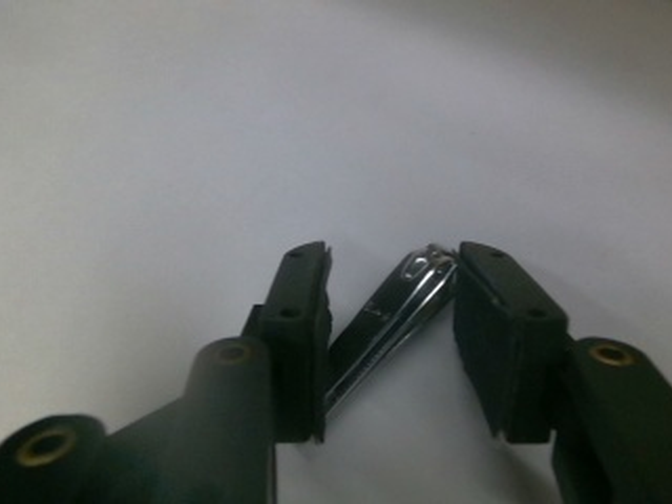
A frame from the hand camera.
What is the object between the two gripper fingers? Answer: It looks like a nail clipper.
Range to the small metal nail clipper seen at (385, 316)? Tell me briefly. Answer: The small metal nail clipper seen at (385, 316) sits 9.9 centimeters from the camera.
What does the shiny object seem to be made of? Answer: It seems to be made of polished metal.
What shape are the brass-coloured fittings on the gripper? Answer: Round, like small rings.
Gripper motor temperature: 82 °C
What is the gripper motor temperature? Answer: 82 °C
